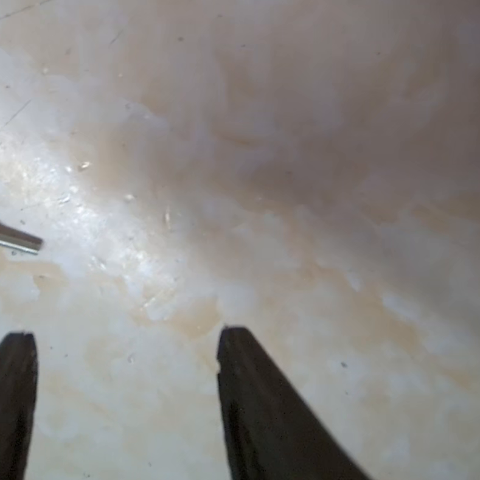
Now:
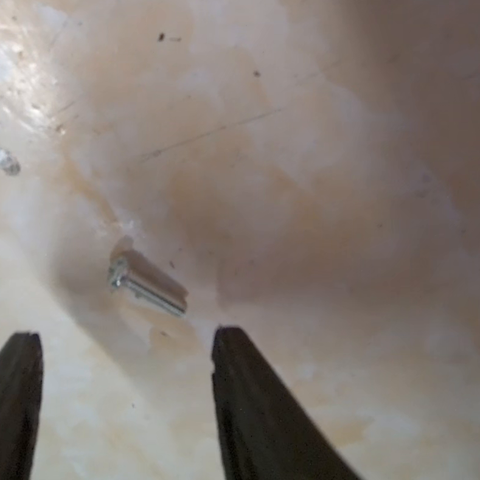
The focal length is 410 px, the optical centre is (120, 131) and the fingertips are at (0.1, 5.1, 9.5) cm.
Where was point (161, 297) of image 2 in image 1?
[23, 246]
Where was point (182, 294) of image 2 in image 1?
[38, 241]
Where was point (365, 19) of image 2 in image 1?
[43, 36]
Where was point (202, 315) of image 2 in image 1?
[58, 253]
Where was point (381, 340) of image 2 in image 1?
[176, 225]
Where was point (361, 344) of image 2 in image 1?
[166, 233]
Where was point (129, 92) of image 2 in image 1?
out of view
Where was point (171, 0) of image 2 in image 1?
out of view
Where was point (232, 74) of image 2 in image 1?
out of view
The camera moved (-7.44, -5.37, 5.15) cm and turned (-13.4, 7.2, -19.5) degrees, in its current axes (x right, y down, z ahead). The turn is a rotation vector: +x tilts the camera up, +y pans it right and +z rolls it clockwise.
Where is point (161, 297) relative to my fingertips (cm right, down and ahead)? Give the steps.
In image 1: (23, 246)
Lens distortion: small
Without the rotation = (23, 246) rotated by (13.4, -7.2, 19.5) degrees = (-47, 104)
Parallax in x = -47 - 161 = -208 px
Pixels from centre = -47 - 120 = -167 px
Depth = (focal length · move right - pixels from centre · move ahead) / parallax = (410 · (-7.44) - (-167) · 5.15) / (-208) = (-3050.4 - (-860.05)) / (-208) = -2190.35 / (-208) = 10.5 cm
Right of the camera ≈ 1.1 cm
Down from the camera ≈ 4.0 cm
Offset = (right, down, depth) - fingertips = (1.1, 4.0, 10.5) - (0.1, 5.1, 9.5) = (1.0, -1.1, 1.0) cm
Is that point where the fingertips would close? maybe
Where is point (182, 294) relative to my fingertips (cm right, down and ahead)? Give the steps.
In image 1: (38, 241)
Lens distortion: small
Without the rotation = (38, 241) rotated by (13.4, -7.2, 19.5) degrees = (-30, 104)
Parallax in x = -30 - 182 = -212 px
Pixels from centre = -30 - 120 = -150 px
Depth = (focal length · move right - pixels from centre · move ahead) / parallax = (410 · (-7.44) - (-150) · 5.15) / (-212) = (-3050.4 - (-772.5)) / (-212) = -2277.9 / (-212) = 10.7 cm
Right of the camera ≈ 1.6 cm
Down from the camera ≈ 4.0 cm
Offset = (right, down, depth) - fingertips = (1.6, 4.0, 10.7) - (0.1, 5.1, 9.5) = (1.5, -1.1, 1.2) cm
Is that point where the fingertips would close? no
